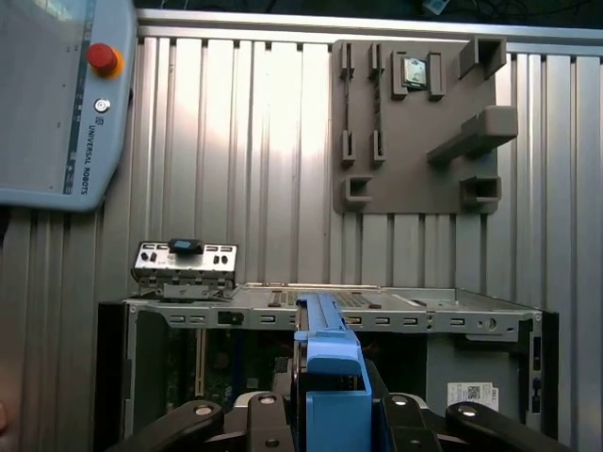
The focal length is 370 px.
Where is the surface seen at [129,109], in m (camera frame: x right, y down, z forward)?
(-0.212, -0.150, 0.457)

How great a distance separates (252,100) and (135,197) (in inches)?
7.39

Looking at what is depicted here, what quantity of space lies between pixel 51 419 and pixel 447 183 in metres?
0.558

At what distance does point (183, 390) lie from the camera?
0.427 meters

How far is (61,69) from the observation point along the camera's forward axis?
0.426m

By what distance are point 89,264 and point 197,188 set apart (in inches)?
6.26

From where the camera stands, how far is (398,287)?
0.459m

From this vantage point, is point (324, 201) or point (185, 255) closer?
point (185, 255)

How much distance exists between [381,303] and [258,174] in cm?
22.6

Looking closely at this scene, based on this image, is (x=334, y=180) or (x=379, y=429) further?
(x=334, y=180)

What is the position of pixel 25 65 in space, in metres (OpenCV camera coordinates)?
(-0.319, -0.192, 0.427)

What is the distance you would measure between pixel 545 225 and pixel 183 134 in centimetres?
47.0

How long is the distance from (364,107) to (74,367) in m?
0.472

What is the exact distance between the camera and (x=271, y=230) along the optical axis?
0.458 m

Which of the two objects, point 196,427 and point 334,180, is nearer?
point 196,427

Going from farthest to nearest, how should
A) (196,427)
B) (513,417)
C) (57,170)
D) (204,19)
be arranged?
(204,19), (57,170), (513,417), (196,427)

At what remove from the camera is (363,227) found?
46.1cm

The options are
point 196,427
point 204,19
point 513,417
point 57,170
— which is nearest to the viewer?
point 196,427

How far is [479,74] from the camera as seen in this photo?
468 millimetres

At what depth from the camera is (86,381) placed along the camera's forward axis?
0.444 m

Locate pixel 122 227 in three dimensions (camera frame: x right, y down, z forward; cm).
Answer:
(-21.8, -0.4, 45.1)

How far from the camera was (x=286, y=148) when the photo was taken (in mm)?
462

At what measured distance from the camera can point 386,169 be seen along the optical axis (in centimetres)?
45.9
